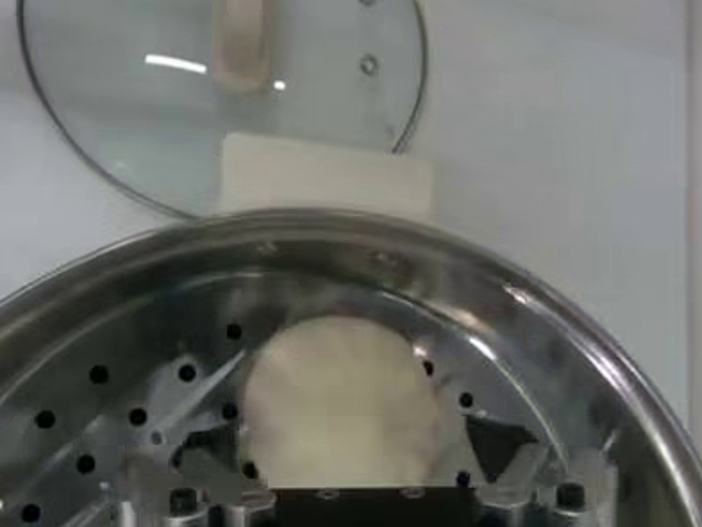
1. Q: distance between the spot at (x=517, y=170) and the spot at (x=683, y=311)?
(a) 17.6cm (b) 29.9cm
a
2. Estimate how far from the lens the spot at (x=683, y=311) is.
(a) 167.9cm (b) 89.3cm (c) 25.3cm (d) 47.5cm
d
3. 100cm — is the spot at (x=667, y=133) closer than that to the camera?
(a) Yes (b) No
a
